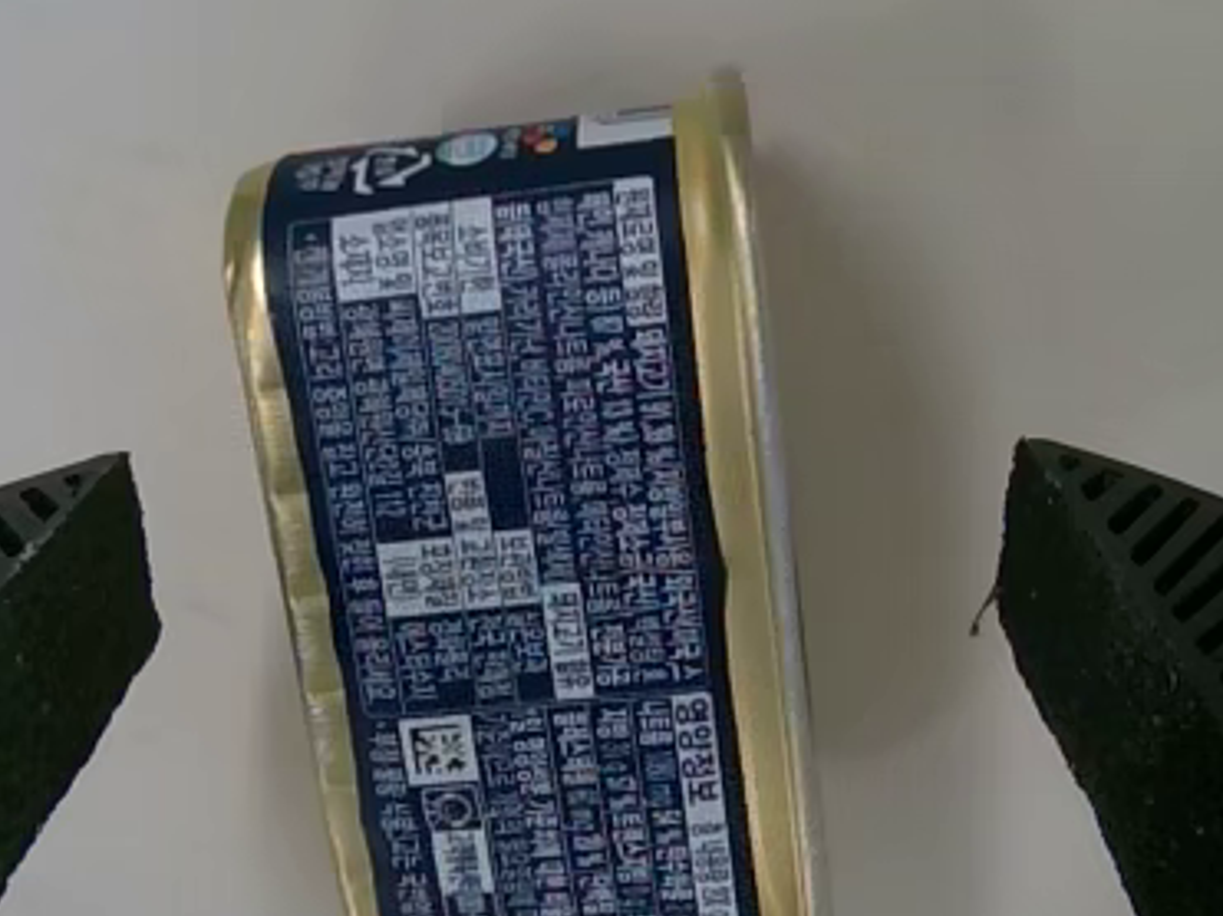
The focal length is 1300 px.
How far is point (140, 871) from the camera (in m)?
0.187
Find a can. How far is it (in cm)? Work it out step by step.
Pixel: (502, 337)
Opposite edges: (284, 586), (789, 533)
Apparent span = sqrt((789 - 284)^2 + (586 - 533)^2) = 508 px
Physical span: about 4.9 cm
Depth = focal length * physical span / apparent span = 1300 * 4.9 / 508 = 12.5 cm
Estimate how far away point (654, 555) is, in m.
0.122
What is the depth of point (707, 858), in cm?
13.0
